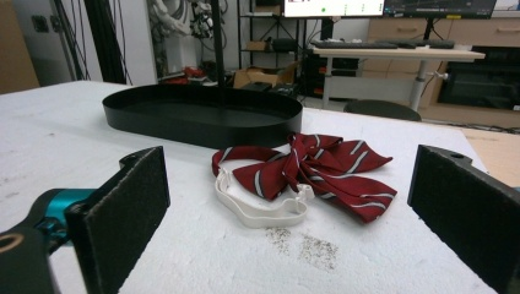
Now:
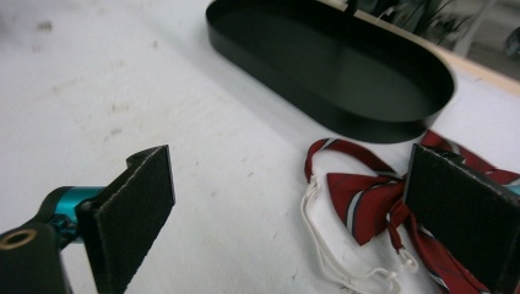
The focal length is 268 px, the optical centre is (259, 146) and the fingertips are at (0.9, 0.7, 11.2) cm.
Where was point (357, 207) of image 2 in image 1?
[260, 179]
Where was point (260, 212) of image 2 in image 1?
[183, 207]
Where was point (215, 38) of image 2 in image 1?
[114, 116]
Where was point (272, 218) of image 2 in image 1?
[195, 207]
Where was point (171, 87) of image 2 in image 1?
[74, 155]
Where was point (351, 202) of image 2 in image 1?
[255, 178]
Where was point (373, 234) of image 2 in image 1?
[278, 190]
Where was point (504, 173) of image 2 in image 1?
[351, 142]
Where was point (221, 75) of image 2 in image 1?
[124, 140]
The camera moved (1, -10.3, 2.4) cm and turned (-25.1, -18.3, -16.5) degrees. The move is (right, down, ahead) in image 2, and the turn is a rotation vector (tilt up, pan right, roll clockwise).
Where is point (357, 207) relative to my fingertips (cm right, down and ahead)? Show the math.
Same point in image 1: (260, 179)
Lens distortion: small
Without the rotation = (260, 179) rotated by (25.1, 18.3, 16.5) degrees = (359, 70)
Parallax in y = 70 − 207 = -137 px
Pixels from centre = 70 − 146 = -76 px
Depth = (focal length × move down − pixels from centre × move ahead) ÷ parallax = (268 × (-10.3) − (-76) × 2.4) ÷ (-137) = (-2760.4 − (-182.4)) ÷ (-137) = -2578 ÷ (-137) = 18.8 cm
Right of the camera = (x − centre x) × depth ÷ focal length = (357 − 259) × 18.8 ÷ 268 = 6.9 cm
Down from the camera = (y − centre y) × depth ÷ focal length = (207 − 146) × 18.8 ÷ 268 = 4.3 cm
Offset = (right, down, depth) − fingertips = (6.9, 4.3, 18.8) − (0.9, 0.7, 11.2) = (6.0, 3.6, 7.6) cm
Between the fingers? no
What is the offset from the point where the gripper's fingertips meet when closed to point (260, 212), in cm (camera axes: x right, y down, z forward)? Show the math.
Same point in image 1: (183, 207)
Lens distortion: small
Without the rotation = (183, 207) rotated by (25.1, 18.3, 16.5) degrees = (274, 77)
Parallax in y = 77 − 212 = -135 px
Pixels from centre = 77 − 146 = -69 px
Depth = (focal length × move down − pixels from centre × move ahead) ÷ parallax = (268 × (-10.3) − (-69) × 2.4) ÷ (-135) = (-2760.4 − (-165.6)) ÷ (-135) = -2594.8 ÷ (-135) = 19.2 cm
Right of the camera = (x − centre x) × depth ÷ focal length = (260 − 259) × 19.2 ÷ 268 = 0.1 cm
Down from the camera = (y − centre y) × depth ÷ focal length = (212 − 146) × 19.2 ÷ 268 = 4.7 cm
Offset = (right, down, depth) − fingertips = (0.1, 4.7, 19.2) − (0.9, 0.7, 11.2) = (-0.8, 4.0, 8.0) cm
Between the fingers? no
